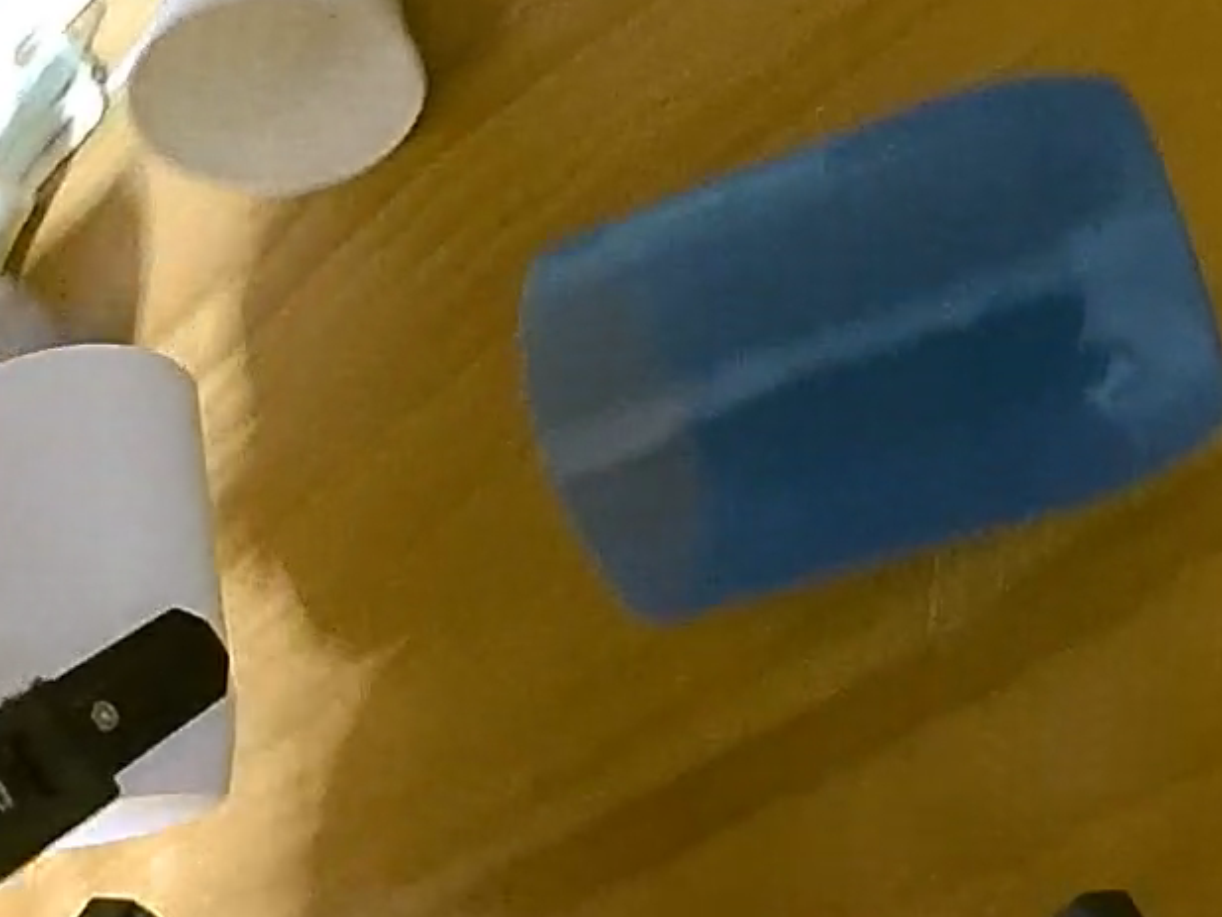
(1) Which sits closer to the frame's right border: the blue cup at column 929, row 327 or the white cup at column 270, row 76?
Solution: The blue cup
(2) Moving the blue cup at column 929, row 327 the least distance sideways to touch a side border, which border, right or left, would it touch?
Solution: Right
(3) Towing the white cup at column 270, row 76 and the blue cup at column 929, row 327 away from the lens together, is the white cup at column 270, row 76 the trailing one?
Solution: No
